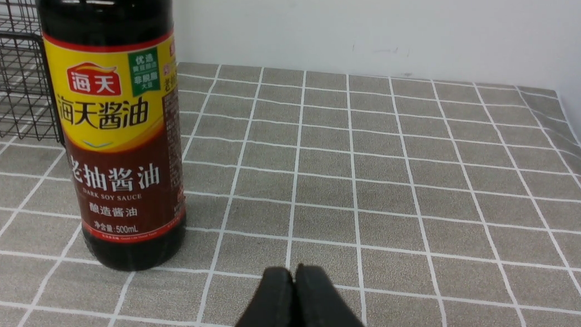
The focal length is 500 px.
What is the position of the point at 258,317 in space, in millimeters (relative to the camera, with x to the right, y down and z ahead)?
(-6, 28, 89)

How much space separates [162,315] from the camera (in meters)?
0.300

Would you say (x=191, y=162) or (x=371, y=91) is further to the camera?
(x=371, y=91)

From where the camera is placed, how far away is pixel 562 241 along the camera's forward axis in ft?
1.243

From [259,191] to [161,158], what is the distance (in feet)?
0.445

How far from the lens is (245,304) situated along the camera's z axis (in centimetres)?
31.1

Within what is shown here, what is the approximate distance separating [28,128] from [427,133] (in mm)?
376

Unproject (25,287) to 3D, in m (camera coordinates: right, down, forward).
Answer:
(-0.164, 0.077, 0.309)

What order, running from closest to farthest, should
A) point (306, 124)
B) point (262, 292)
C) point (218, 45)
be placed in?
1. point (262, 292)
2. point (306, 124)
3. point (218, 45)

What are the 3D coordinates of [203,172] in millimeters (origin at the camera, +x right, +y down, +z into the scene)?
(-73, 7, 422)

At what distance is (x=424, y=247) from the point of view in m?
0.365

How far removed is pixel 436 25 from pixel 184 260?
1.271ft

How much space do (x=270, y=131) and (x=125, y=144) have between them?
0.233 metres

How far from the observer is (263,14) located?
22.33 inches

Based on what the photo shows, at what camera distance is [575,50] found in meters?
0.562

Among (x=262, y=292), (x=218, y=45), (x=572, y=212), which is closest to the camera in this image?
(x=262, y=292)

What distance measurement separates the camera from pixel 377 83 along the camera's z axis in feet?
1.913

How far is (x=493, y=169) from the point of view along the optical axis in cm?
45.3

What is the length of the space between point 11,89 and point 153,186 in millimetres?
316

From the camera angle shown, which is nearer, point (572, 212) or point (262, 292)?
point (262, 292)

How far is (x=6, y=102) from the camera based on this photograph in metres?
0.496

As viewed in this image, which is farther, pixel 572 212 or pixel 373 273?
pixel 572 212
